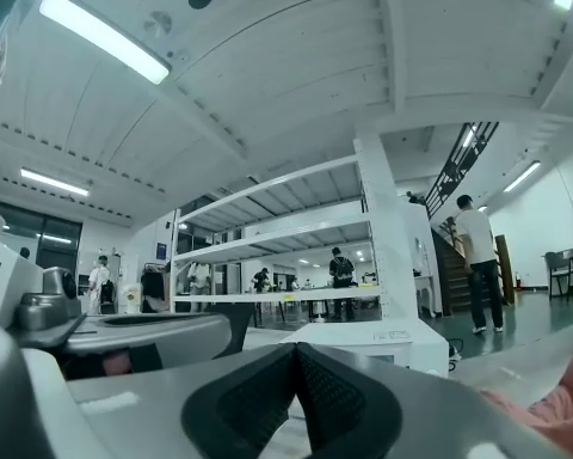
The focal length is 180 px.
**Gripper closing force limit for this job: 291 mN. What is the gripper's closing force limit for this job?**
The gripper's closing force limit is 291 mN.

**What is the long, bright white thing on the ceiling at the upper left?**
A ceiling light

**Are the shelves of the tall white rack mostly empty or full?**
The shelves of the rack are mostly empty.

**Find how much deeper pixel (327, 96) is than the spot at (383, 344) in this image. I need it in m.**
roughly 1.33 metres

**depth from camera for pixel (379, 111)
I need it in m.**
roughly 1.63 metres

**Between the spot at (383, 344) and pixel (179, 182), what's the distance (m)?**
roughly 3.44 metres

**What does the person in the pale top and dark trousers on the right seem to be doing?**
Standing or walking near the stairs

